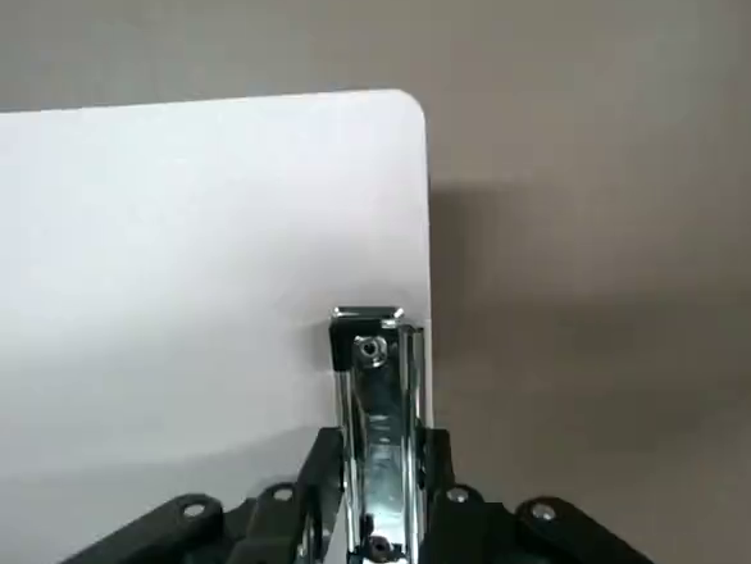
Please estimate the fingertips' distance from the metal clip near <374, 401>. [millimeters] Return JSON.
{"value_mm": 21}
